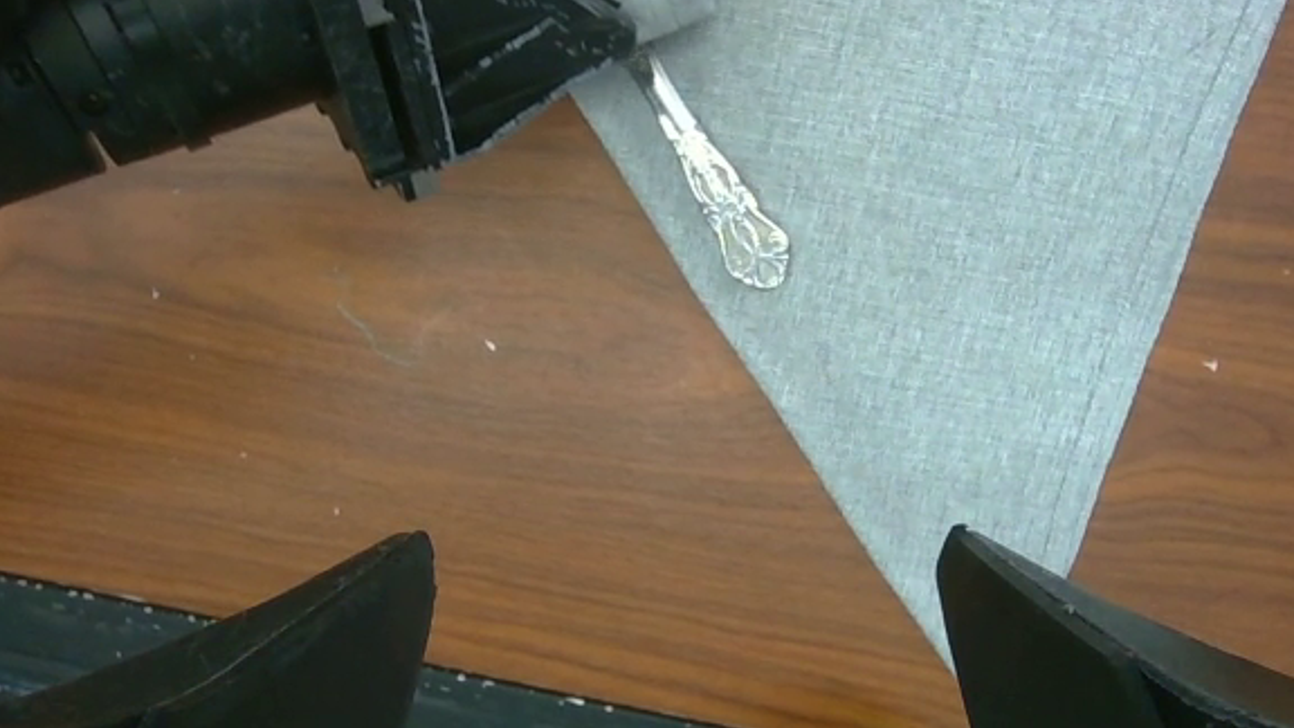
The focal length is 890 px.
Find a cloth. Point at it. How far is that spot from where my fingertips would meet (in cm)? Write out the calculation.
Where the fingertips would meet: pixel (683, 547), depth ~ 14.9 cm
Cloth: pixel (976, 91), depth ~ 32.3 cm
Forward = object depth - fingertip depth = 32.3 - 14.9 = 17.4 cm
Right of the fingertips ~ 10.6 cm
Down from the fingertips ~ -14.7 cm
Straight-line distance = sqrt(forward**2 + right**2 + down**2) = sqrt(17.4**2 + 10.6**2 + (-14.7)**2) = 25.1 cm
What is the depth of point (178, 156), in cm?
36.3
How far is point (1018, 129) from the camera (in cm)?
32.6
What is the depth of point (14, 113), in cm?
18.6
